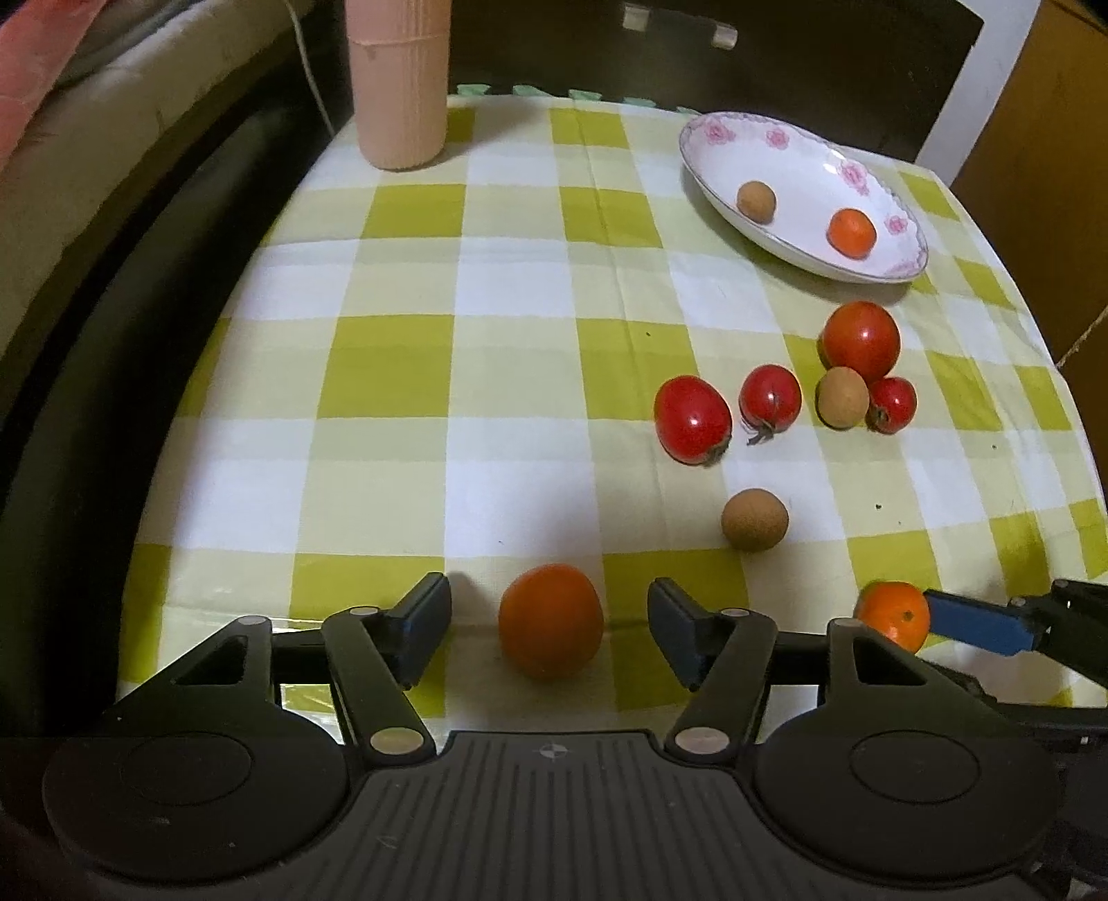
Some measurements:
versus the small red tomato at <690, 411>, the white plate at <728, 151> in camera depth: farther
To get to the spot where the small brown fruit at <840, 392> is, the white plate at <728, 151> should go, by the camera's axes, 7 mm right, 195 mm down and 95 mm back.
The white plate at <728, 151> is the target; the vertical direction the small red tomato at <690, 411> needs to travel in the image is up.
